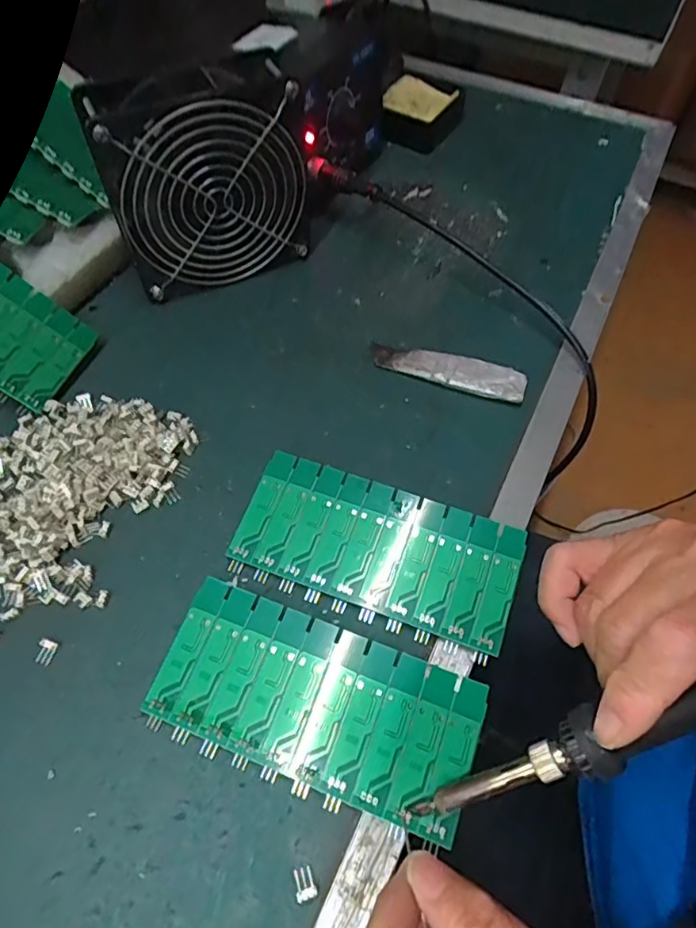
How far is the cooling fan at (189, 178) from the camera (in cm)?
34.8
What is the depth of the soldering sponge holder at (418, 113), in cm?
48.4
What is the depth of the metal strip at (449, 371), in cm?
34.8
